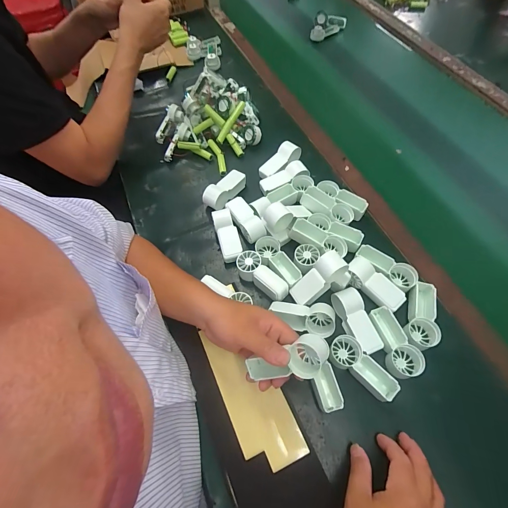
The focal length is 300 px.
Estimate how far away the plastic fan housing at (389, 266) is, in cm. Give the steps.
Endpoints: (361, 244), (415, 285)
Physical size ≈ 10.5 cm
Size in the image = sqrt((415 - 361)^2 + (285 - 244)^2) = 68 px
Depth = focal length * physical size / size in the image = 300 * 10.5 / 68 = 46.3 cm
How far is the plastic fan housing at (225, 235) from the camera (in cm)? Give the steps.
Endpoints: (220, 209), (234, 261)
Physical size ≈ 9.1 cm
Size in the image = sqrt((234 - 220)^2 + (261 - 209)^2) = 54 px
Depth = focal length * physical size / size in the image = 300 * 9.1 / 54 = 50.6 cm
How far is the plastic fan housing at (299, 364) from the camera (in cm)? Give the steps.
Endpoints: (250, 379), (328, 345)
Physical size ≈ 10.0 cm
Size in the image = sqrt((328 - 250)^2 + (379 - 345)^2) = 85 px
Depth = focal length * physical size / size in the image = 300 * 10.0 / 85 = 35.3 cm
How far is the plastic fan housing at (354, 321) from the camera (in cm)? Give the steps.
Endpoints: (341, 290), (371, 354)
Physical size ≈ 10.0 cm
Size in the image = sqrt((371 - 341)^2 + (354 - 290)^2) = 71 px
Depth = focal length * physical size / size in the image = 300 * 10.0 / 71 = 42.3 cm
